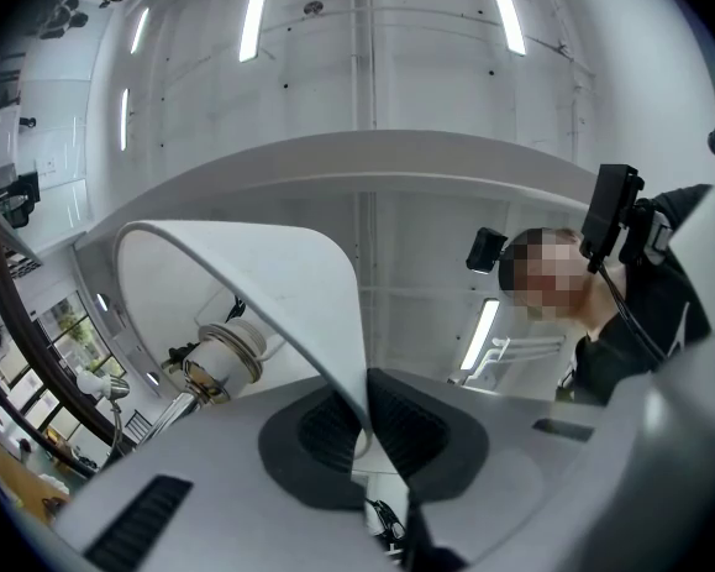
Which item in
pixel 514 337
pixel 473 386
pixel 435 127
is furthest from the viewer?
pixel 473 386

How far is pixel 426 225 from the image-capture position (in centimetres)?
207.3

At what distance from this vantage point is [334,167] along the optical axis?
86.1 cm

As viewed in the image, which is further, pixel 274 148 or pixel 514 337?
pixel 514 337

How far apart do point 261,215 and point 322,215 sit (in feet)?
3.27

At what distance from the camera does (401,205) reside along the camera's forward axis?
2.02 meters

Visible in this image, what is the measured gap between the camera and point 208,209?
2553 millimetres

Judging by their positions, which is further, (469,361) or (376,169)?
(469,361)

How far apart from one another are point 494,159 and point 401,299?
2044mm

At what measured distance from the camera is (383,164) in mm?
823

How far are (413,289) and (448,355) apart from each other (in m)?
1.47

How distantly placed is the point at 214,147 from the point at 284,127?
4.427ft

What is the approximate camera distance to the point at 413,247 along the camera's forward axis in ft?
7.27

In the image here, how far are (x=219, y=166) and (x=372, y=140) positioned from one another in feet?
3.19

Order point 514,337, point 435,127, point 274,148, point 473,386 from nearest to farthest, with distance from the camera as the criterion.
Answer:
1. point 274,148
2. point 435,127
3. point 514,337
4. point 473,386

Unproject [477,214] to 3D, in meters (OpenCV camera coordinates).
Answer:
(1.406, -0.835, 1.886)

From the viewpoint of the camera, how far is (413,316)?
268.6cm

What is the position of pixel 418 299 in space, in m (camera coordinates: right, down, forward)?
(0.843, 0.193, 2.535)

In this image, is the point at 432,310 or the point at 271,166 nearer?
the point at 271,166

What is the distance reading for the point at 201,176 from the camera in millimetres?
951

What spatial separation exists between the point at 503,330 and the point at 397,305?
4.823ft

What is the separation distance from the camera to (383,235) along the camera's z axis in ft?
7.17

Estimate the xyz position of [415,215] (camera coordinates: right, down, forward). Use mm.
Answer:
(678, -822, 2044)
